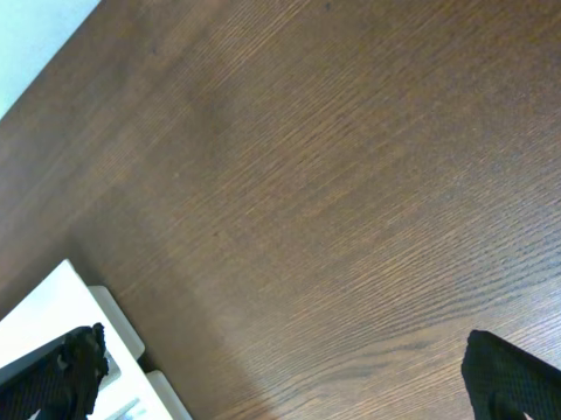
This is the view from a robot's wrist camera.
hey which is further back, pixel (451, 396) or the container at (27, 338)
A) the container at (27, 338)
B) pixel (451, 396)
A
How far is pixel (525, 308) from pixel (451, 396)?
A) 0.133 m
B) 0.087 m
B
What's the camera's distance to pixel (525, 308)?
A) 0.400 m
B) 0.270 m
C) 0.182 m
B
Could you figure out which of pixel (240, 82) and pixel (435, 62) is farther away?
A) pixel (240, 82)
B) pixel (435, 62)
A
